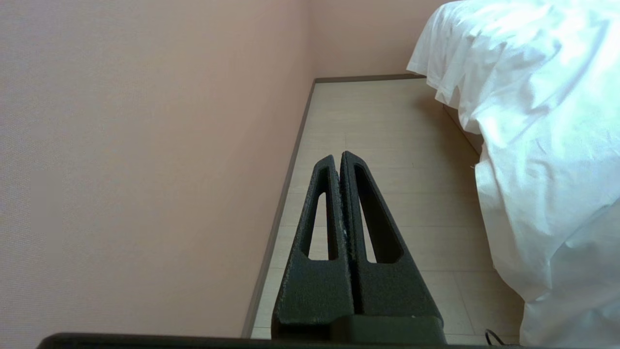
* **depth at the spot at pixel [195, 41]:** 0.574 m
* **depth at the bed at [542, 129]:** 0.498 m
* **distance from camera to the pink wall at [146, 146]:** 0.426 m
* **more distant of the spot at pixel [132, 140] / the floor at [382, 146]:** the floor at [382, 146]
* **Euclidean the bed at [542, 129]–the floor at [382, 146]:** 1.172 m
